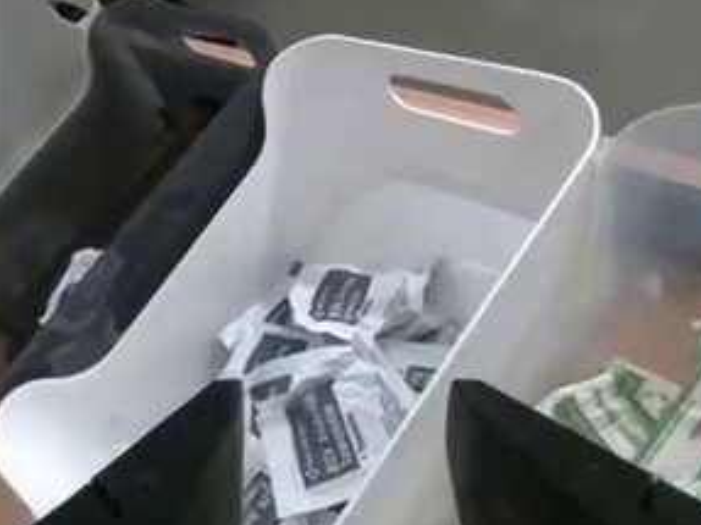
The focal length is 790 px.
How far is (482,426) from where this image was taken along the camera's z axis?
0.299 feet

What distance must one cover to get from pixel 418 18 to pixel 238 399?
5.757 feet

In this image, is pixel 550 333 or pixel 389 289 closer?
pixel 550 333

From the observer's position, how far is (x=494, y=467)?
0.288 ft

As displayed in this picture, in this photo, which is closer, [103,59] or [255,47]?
[255,47]

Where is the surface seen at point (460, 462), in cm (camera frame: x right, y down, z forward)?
(1.3, 2.5, 9.8)

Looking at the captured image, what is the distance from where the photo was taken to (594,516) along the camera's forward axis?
68 mm

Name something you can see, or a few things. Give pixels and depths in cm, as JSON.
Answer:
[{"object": "white bin", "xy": [340, 201], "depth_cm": 34.5}]

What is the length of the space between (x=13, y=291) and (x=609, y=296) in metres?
0.297

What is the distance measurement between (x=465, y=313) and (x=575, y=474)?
21.5 centimetres

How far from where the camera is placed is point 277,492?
0.254m

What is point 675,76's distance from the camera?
1.387 m

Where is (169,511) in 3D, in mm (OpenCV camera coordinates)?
(-16, 22, 67)

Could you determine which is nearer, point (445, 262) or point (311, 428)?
point (311, 428)

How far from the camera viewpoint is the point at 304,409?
263 millimetres

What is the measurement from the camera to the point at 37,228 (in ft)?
1.321

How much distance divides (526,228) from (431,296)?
0.045 meters

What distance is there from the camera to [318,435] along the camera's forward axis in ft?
0.839
